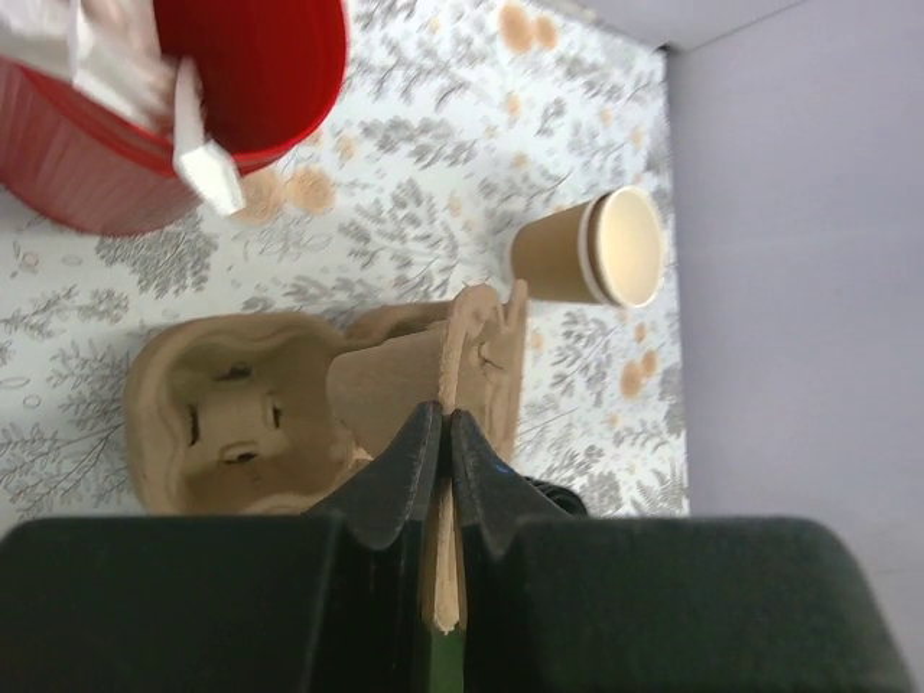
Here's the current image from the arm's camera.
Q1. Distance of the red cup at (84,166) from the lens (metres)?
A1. 0.191

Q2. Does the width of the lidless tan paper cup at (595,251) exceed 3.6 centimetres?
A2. yes

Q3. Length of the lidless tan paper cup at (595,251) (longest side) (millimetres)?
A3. 118

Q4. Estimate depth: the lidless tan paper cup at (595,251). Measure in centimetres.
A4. 38.7

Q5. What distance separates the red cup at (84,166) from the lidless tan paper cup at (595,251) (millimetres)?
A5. 298

